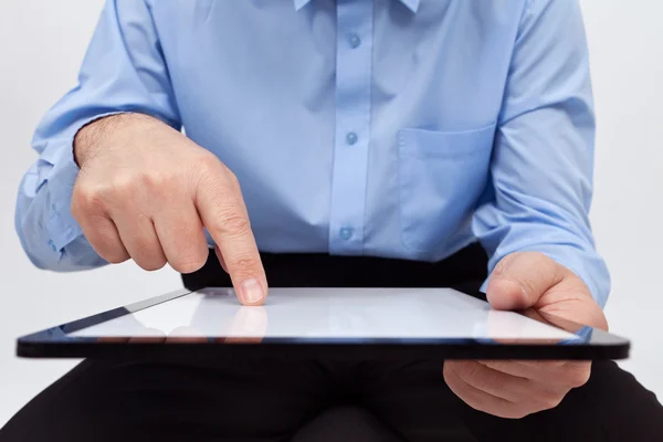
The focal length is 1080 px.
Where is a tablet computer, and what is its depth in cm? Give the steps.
Pixel: (326, 327)
Endpoints: (25, 336), (627, 340)
Size in the image = √((627 − 25)² + (340 − 336)²) = 602 px
Real size ≈ 23.8 cm
Distance from the camera = focal length × real size / size in the image = 1080 × 23.8 / 602 = 42.7 cm
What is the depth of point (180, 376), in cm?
57.0
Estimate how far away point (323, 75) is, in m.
0.647
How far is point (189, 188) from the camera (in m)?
0.508
